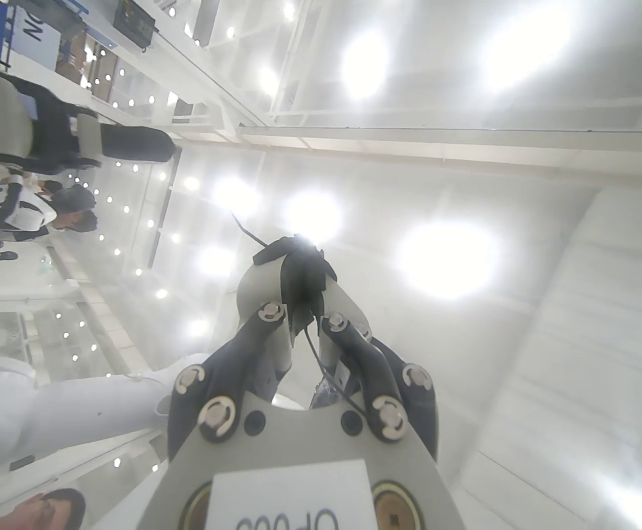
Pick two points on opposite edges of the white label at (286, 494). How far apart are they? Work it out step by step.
Real size ≈ 3.5 cm
Opposite edges: (211, 494), (371, 494)
Apparent size = 371 - 211 = 160 px
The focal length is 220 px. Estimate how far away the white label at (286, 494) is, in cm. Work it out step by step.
Depth = focal length * real size / apparent size = 220 * 3.5 / 160 = 4.8 cm
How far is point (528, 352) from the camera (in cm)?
386.4
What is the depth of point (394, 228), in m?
4.44
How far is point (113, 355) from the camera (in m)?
5.67
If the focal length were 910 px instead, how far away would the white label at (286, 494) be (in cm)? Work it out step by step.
Depth = focal length * real size / apparent size = 910 * 3.5 / 160 = 19.9 cm
